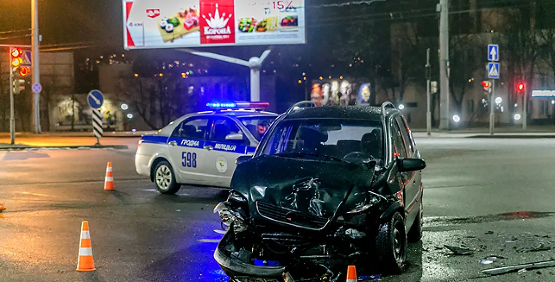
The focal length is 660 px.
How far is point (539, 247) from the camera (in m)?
7.570
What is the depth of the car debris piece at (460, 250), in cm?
748.4
